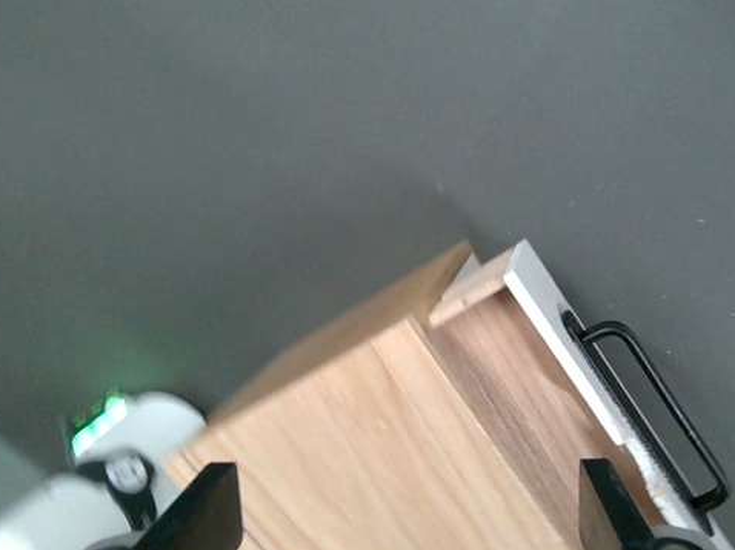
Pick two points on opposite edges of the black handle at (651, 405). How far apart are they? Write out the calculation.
Physical span ≈ 16.2 cm
Opposite edges: (595, 324), (720, 505)
Span in the image = √((720 - 595)² + (505 - 324)²) = 220 px
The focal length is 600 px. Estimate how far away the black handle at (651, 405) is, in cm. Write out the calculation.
Distance from the camera = focal length · physical span / span in the image = 600 · 16.2 / 220 = 44.2 cm
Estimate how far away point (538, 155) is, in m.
0.543
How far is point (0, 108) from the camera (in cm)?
65.5
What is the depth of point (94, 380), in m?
0.749
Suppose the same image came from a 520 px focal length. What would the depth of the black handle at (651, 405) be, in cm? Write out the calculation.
Distance from the camera = focal length · physical span / span in the image = 520 · 16.2 / 220 = 38.3 cm
